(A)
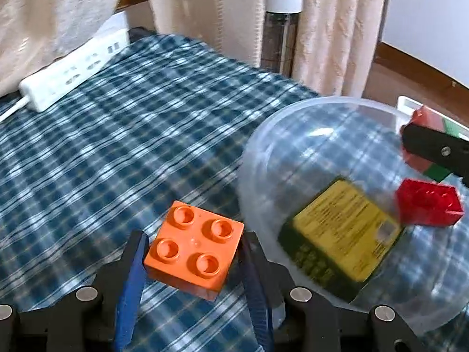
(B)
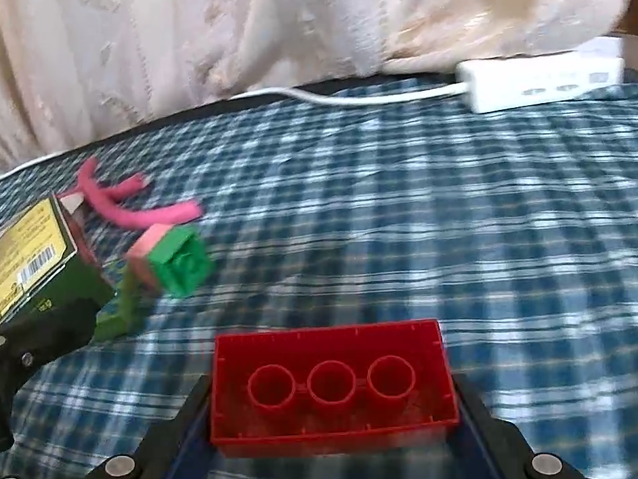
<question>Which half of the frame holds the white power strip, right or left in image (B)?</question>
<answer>Right</answer>
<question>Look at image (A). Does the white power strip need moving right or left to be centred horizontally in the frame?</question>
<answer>Right</answer>
